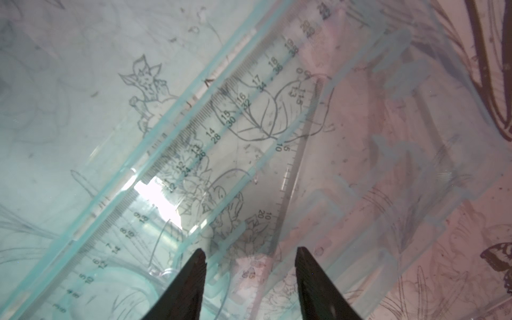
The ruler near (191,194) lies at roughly four inches from the camera.
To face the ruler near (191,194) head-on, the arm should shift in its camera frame up.
